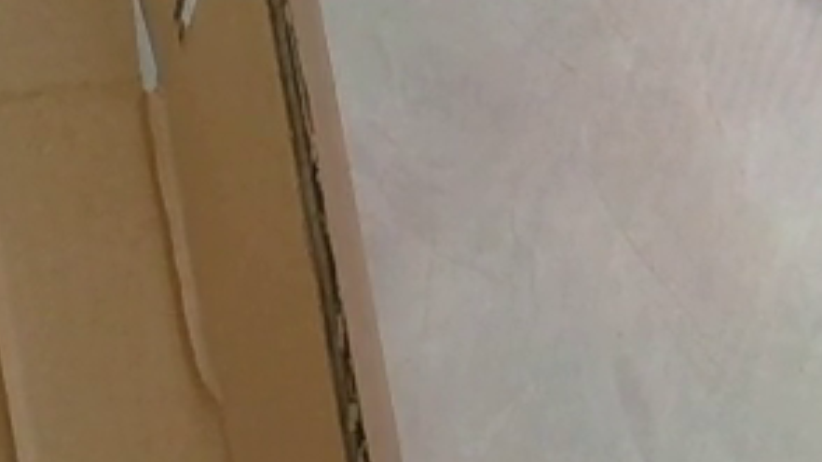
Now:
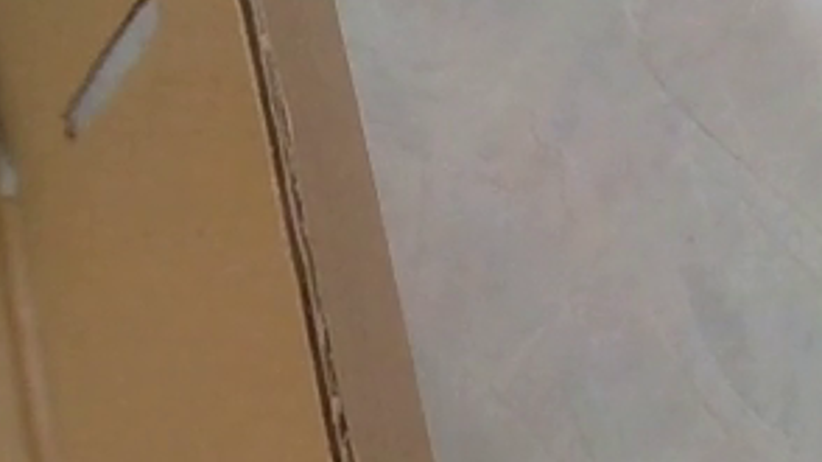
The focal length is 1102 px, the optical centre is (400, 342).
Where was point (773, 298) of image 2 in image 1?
[671, 387]
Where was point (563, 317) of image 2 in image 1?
[528, 393]
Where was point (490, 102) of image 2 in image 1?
[483, 201]
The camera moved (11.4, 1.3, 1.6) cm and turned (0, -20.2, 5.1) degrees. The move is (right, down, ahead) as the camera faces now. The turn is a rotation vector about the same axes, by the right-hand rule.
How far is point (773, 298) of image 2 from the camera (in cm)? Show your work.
In image 1: (671, 387)
Lens distortion: small
With the camera's turn undone = (671, 387) rotated by (0, 20.2, -5.1) degrees = (1147, 347)
Shift in x = 1147 − 773 = 374 px
Pixels from centre = 1147 − 400 = 747 px
Depth = (focal length × move right − pixels from centre × move ahead) ÷ shift = (1102 × 11.4 − 747 × 1.6) ÷ 374 = (12562.8 − 1195.2) ÷ 374 = 11367.6 ÷ 374 = 30.4 cm
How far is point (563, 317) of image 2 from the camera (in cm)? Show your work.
In image 1: (528, 393)
Lens distortion: small
With the camera's turn undone = (528, 393) rotated by (0, 20.2, -5.1) degrees = (961, 367)
Shift in x = 961 − 563 = 398 px
Pixels from centre = 961 − 400 = 561 px
Depth = (focal length × move right − pixels from centre × move ahead) ÷ shift = (1102 × 11.4 − 561 × 1.6) ÷ 398 = (12562.8 − 897.6) ÷ 398 = 11665.2 ÷ 398 = 29.3 cm
